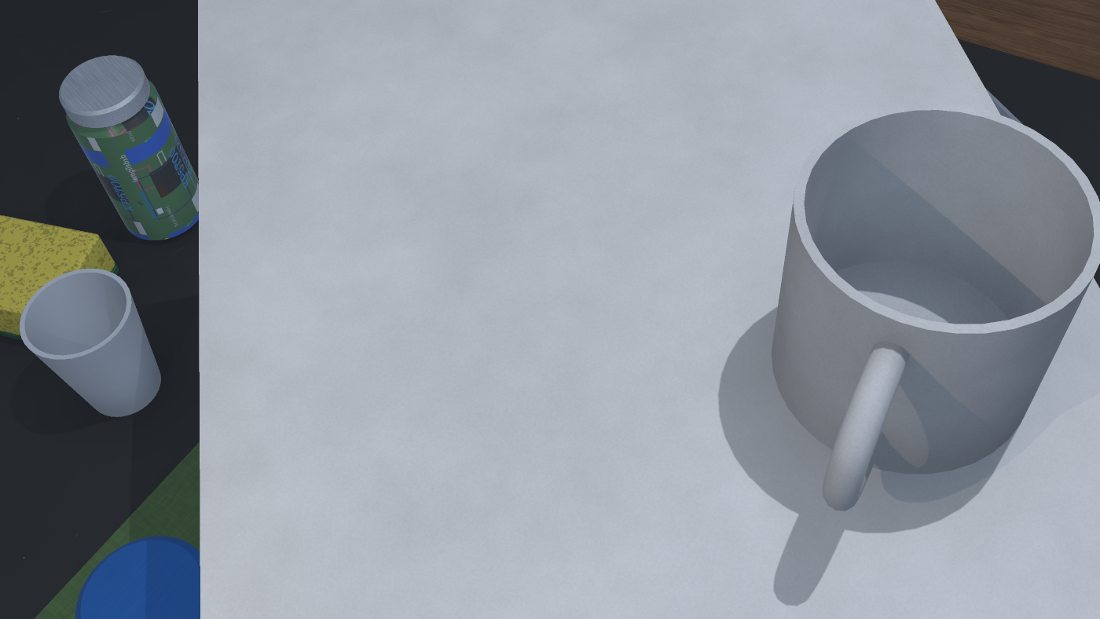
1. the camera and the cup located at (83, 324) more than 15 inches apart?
Yes
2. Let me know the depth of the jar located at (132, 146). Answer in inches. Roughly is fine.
About 31 inches
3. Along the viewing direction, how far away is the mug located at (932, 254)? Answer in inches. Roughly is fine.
About 16 inches
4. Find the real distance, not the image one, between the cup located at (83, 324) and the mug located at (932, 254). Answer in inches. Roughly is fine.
About 22 inches
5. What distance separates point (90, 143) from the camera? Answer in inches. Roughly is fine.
About 30 inches
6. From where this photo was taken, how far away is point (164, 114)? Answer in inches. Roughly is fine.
About 31 inches
